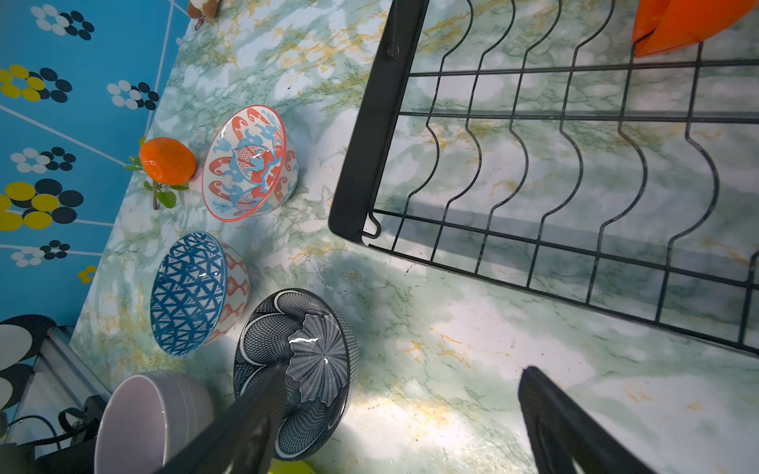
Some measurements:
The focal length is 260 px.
Operator: what's the forward distance to the dimpled orange fruit seen at 167,158 from the fingertips along the approach axis
[mm]
Robot: Approximately 305 mm.
Operator: what's the in-plane offset to the dimpled orange fruit seen at 167,158 from the tool tip's line
[mm]
Robot: Go 318 mm left and 9 mm up.
Operator: Tell the distance of the fingers tips to the bowl seen at 201,287. [mm]
Robot: Roughly 307 mm.
